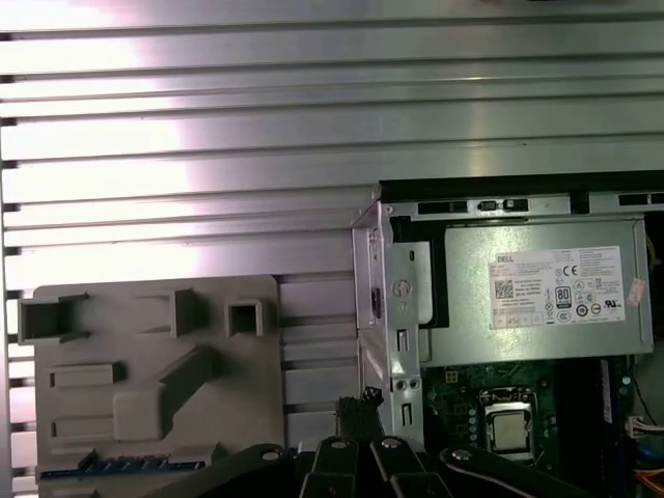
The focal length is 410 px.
The camera's distance to the thin blue strip at pixel (126,463) comes out to 13.7 inches.
The depth at the point at (499,90) is 15.5 inches.
Looking through the camera, the point at (108,18) is about 15.0 inches away.
Of the point at (137,375) and the point at (505,477), the more distant from the viewpoint is the point at (137,375).
